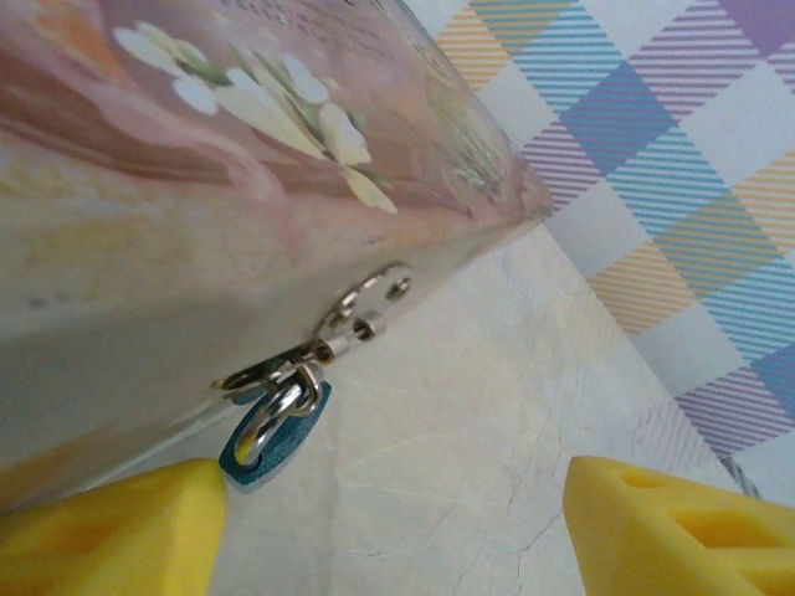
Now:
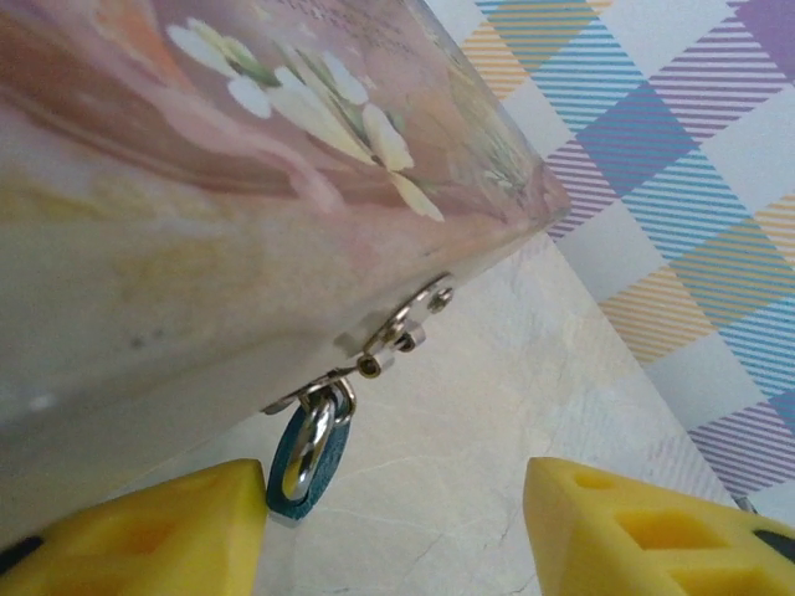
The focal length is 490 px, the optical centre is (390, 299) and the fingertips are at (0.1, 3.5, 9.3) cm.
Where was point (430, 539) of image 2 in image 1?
[447, 507]
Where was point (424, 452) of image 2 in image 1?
[434, 430]
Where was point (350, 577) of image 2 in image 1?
[381, 543]
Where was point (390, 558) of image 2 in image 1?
[414, 524]
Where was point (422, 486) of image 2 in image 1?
[436, 460]
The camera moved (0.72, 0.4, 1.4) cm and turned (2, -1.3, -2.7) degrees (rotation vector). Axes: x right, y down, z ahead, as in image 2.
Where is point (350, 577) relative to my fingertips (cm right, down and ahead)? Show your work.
Match in image 1: (381, 543)
Lens distortion: small
With the camera's turn undone = (381, 543) rotated by (-2, 1.3, 2.7) degrees = (380, 564)
Parallax in x = 380 - 350 = 30 px
Pixels from centre = 380 - 390 = -10 px
Depth = (focal length × move right - pixels from centre × move ahead) / parallax = (490 × 0.72 - (-10) × 1.4) / 30 = (352.8 - (-14)) / 30 = 366.8 / 30 = 12.2 cm
Right of the camera = (x - centre x) × depth / focal length = (350 - 390) × 12.2 / 490 = -1.0 cm
Down from the camera = (y - centre y) × depth / focal length = (577 - 299) × 12.2 / 490 = 6.9 cm
From the fingertips = (right, down, depth) - fingertips = (-1.0, 6.9, 12.2) - (0.1, 3.5, 9.3) = (-1.1, 3.4, 2.9) cm
Between the fingers? no
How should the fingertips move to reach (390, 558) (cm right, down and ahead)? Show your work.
Match in image 1: (414, 524)
Lens distortion: small
With the camera's turn undone = (414, 524) rotated by (-2, 1.3, 2.7) degrees = (414, 546)
Parallax in x = 414 - 390 = 24 px
Pixels from centre = 414 - 390 = 24 px
Depth = (focal length × move right - pixels from centre × move ahead) / parallax = (490 × 0.72 - 24 × 1.4) / 24 = (352.8 - 33.6) / 24 = 319.2 / 24 = 13.3 cm
Right of the camera = (x - centre x) × depth / focal length = (390 - 390) × 13.3 / 490 = 0.0 cm
Down from the camera = (y - centre y) × depth / focal length = (558 - 299) × 13.3 / 490 = 7.0 cm
From the fingertips = (right, down, depth) - fingertips = (0.0, 7.0, 13.3) - (0.1, 3.5, 9.3) = (-0.1, 3.5, 4.0) cm
Between the fingers? no
